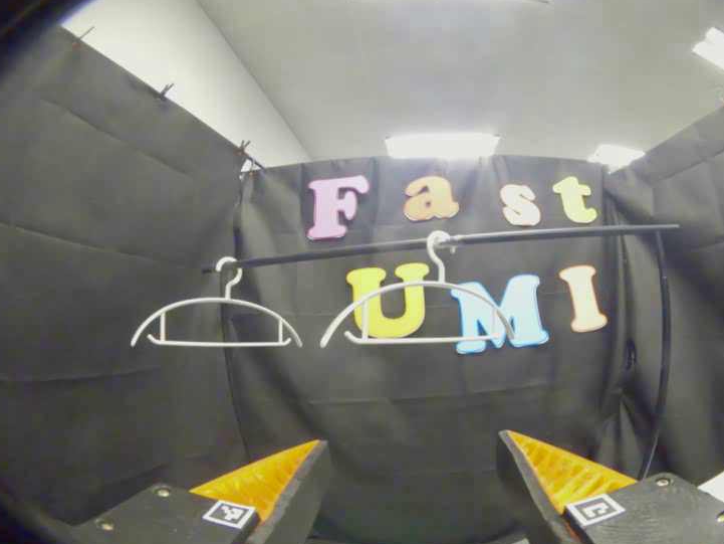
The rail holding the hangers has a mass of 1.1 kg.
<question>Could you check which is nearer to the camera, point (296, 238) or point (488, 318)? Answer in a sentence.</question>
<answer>Point (488, 318) is closer to the camera.</answer>
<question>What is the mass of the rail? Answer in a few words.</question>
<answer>1.1 kg</answer>
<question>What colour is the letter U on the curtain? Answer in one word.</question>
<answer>Yellow</answer>
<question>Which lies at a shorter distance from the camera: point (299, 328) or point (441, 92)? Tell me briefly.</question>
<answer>Should be point (299, 328).</answer>
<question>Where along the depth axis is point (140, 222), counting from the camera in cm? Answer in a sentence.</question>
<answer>It's 93.2 cm away.</answer>
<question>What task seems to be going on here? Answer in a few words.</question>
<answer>Handling clothes hangers on a rail</answer>
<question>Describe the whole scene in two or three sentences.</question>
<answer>Two white clothes hangers hang from a dark rail in front of black curtains. Colourful letters on the back curtain spell "Fast UMI", and bright ceiling lights shine above. The two jaws of a gripper with orange inserts reach in from the bottom of the view.</answer>
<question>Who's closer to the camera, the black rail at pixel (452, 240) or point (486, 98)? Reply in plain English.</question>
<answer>The black rail at pixel (452, 240), by the look of it.</answer>
